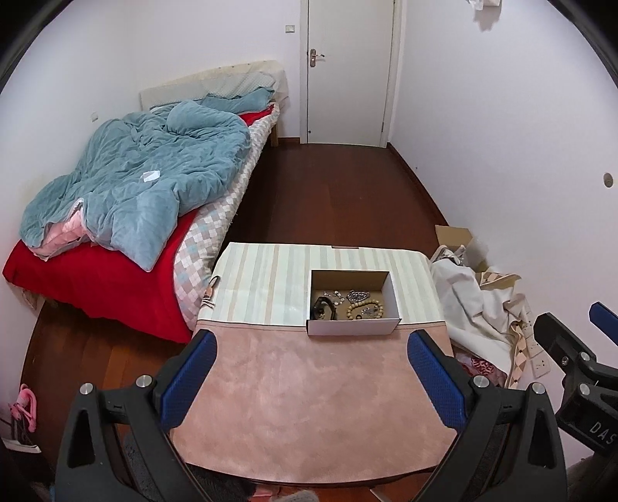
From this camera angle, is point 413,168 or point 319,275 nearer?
point 319,275

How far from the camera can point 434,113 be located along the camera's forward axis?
49.90 inches

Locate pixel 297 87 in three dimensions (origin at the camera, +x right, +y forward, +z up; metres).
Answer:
(-0.127, 1.824, 1.680)

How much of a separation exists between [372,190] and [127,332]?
1.829 m

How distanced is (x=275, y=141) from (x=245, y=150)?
1395 millimetres

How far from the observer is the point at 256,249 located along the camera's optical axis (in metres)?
0.636

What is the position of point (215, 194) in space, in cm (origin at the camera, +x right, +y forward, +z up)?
(-32.1, 73.0, 22.9)

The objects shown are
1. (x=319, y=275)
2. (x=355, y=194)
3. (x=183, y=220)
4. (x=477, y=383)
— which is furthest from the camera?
(x=355, y=194)

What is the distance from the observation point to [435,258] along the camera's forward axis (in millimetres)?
1016

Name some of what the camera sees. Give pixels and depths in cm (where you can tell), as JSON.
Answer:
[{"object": "wooden bead bracelet", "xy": [365, 309]}, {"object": "blue duvet", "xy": [147, 182]}, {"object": "striped cloth", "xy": [267, 282], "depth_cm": 56.5}, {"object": "pink mat", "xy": [309, 402], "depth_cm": 38.3}, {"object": "door", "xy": [348, 70], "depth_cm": 167.9}, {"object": "small white cardboard box", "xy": [350, 326], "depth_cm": 44.2}]

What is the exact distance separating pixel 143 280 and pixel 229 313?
28.8 cm

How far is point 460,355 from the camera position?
30.02 inches

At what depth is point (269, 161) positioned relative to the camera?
78.52 inches

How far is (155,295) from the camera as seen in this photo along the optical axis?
0.558 m

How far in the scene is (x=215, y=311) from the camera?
0.505 metres

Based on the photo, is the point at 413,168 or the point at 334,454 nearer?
the point at 334,454

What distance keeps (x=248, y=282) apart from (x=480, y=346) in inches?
32.90

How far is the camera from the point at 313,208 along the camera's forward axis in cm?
151.2
